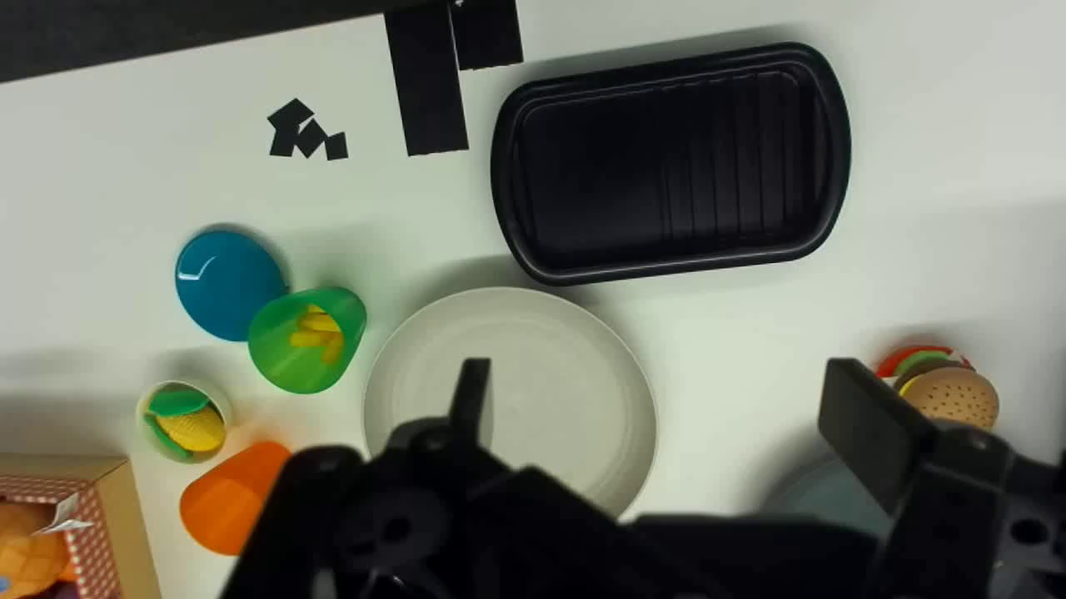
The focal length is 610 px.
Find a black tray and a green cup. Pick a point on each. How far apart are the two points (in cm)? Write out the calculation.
Black tray: at (600, 184), depth ≈ 47.3 cm
Green cup: at (271, 338), depth ≈ 46.4 cm
Difference in the image plane ≈ 27.7 cm
Depth difference = 47.3 - 46.4 = 0.9 cm
Straight-line distance = sqrt(difference in the image plane^2 + depth difference^2) = sqrt(27.7^2 + 0.9^2) = 27.7 cm
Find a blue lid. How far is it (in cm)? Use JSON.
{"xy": [226, 283], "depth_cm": 52.6}
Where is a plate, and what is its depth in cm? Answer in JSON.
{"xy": [575, 358], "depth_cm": 51.2}
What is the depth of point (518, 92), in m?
0.448
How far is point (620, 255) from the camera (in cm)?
48.4
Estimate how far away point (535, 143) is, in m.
0.467
